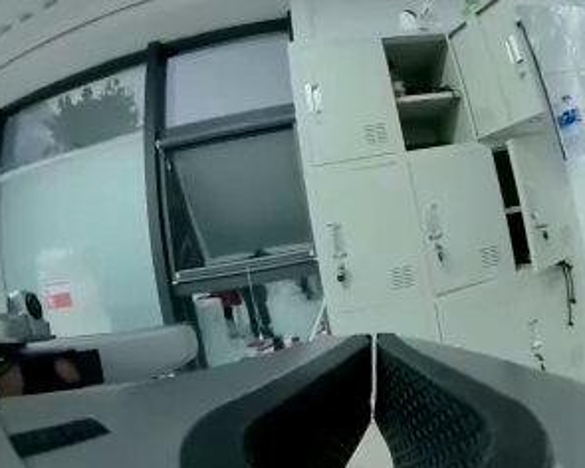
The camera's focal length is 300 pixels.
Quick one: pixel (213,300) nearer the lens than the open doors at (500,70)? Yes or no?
No.
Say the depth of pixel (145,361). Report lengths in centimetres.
17.1 cm.
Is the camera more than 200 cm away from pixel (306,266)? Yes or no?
No.
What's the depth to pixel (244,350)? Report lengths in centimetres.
178.4 cm.
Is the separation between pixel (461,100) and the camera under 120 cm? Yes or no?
Yes.
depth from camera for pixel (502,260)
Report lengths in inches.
30.8 in.
